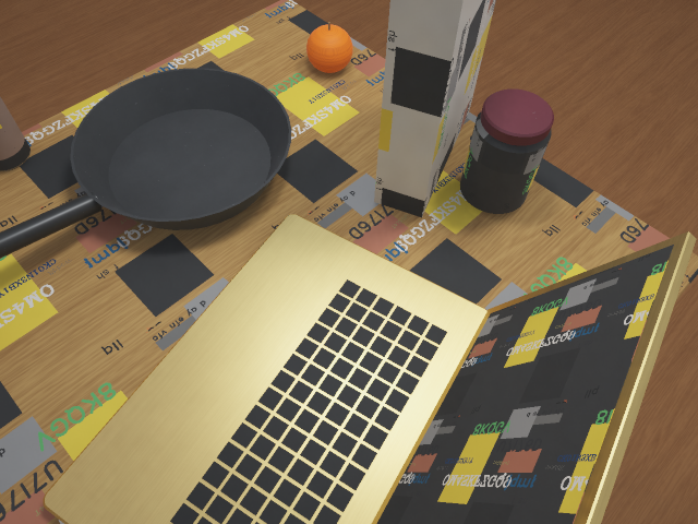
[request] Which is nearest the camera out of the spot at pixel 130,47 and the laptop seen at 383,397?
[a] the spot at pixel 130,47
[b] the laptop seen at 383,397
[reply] [b]
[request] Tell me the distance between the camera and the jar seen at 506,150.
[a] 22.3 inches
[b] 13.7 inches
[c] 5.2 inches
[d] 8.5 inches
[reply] [a]
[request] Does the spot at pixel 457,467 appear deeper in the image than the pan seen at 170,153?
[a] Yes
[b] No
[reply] [b]
